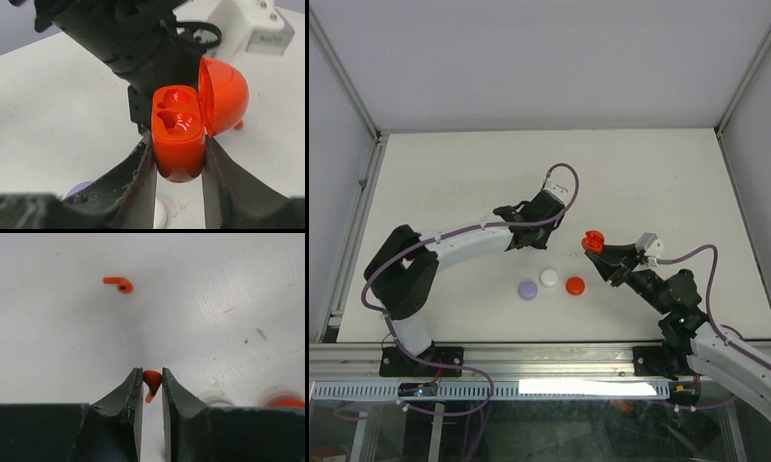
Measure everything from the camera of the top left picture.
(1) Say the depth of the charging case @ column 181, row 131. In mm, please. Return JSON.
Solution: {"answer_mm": 119}
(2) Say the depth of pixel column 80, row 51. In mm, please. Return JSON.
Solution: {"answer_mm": 643}
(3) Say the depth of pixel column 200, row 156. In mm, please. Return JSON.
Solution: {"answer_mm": 118}
